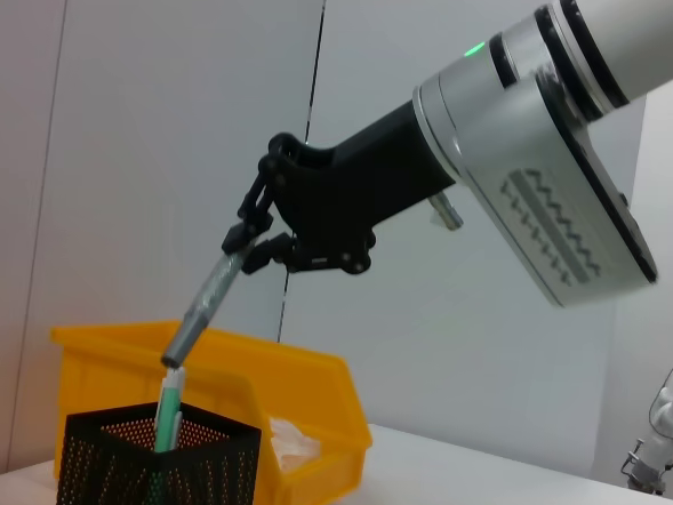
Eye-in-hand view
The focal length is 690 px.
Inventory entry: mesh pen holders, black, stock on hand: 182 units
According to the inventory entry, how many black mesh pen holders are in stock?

The entry lists 182 units in stock.

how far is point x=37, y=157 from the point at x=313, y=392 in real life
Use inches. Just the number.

11.2

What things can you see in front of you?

Robot arm with gripper, grey cylindrical object, black mesh holder, pens, yellow bin

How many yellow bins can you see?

One

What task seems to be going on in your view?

A robot arm seems to be putting a grey cylindrical object into a black mesh holder or taking it out.

